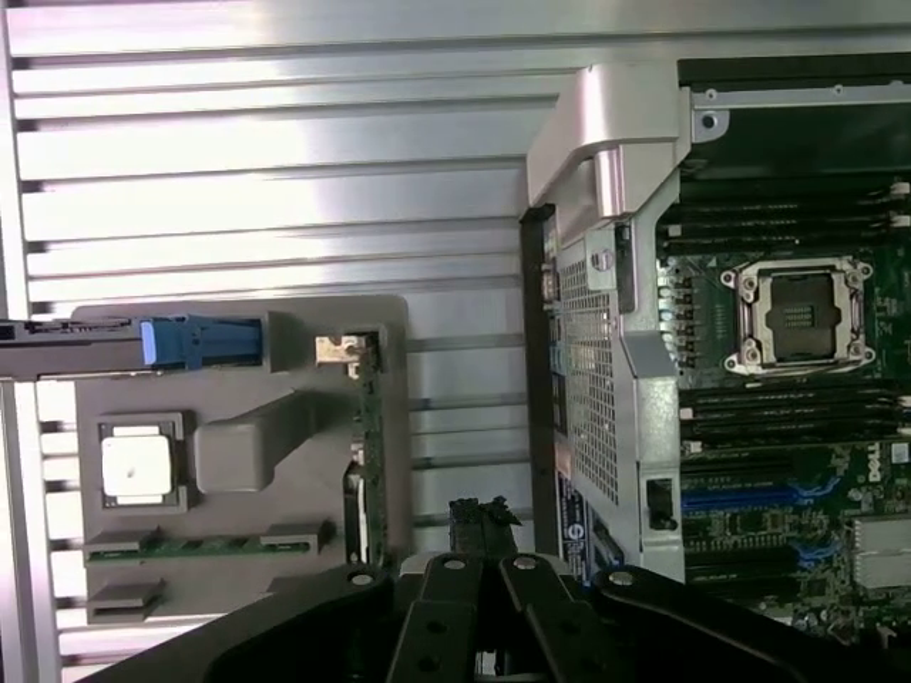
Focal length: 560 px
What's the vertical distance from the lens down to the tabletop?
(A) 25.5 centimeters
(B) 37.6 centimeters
B
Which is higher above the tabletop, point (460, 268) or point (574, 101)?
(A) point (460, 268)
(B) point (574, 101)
B
